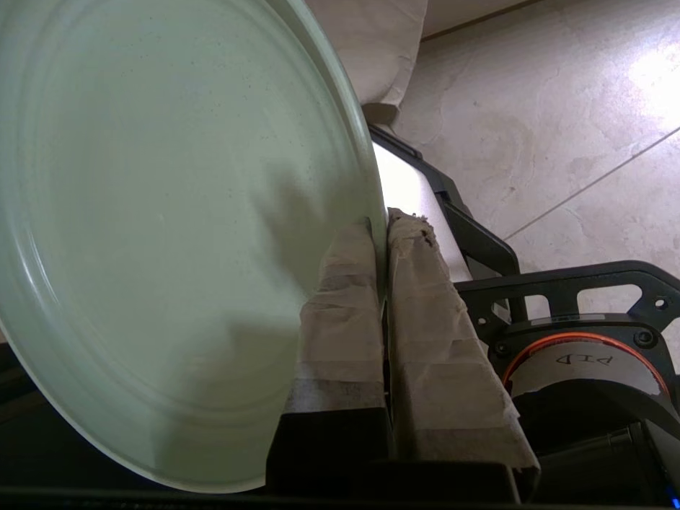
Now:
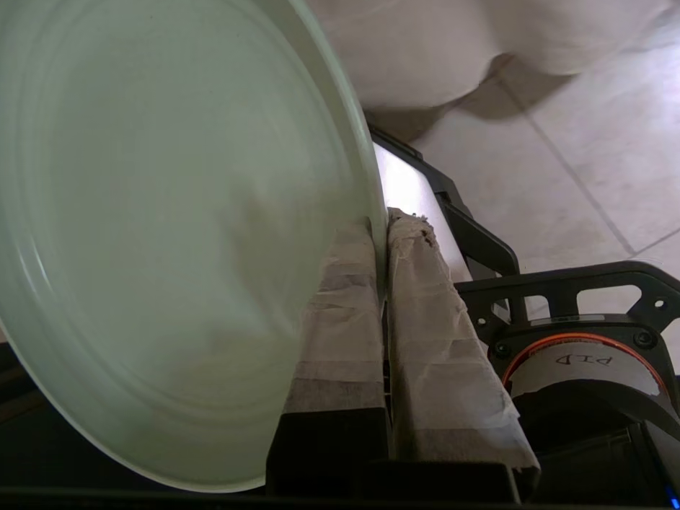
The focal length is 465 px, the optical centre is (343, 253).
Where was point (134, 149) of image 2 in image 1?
out of view
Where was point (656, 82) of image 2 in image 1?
[446, 136]
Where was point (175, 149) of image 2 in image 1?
out of view
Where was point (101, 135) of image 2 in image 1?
out of view
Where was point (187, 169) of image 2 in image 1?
out of view
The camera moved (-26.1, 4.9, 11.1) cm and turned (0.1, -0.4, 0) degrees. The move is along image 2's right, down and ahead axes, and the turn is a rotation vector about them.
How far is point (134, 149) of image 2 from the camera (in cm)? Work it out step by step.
In image 1: out of view, so can't triangulate
Depth ≈ 19.6 cm
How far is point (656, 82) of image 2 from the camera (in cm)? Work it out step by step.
In image 1: (446, 136)
Lens distortion: small
Corrected for the turn = (446, 136) rotated by (-0.1, 0.4, 0) degrees = (449, 137)
Shift in x = 449 − 656 = -207 px
Pixels from centre = 449 − 343 = 106 px
Depth = (focal length × move right − pixels from centre × move ahead) ÷ shift = (465 × (-26.1) − 106 × 11.1) ÷ (-207) = (-12136.5 − 1176.6) ÷ (-207) = -13313.1 ÷ (-207) = 64.3 cm
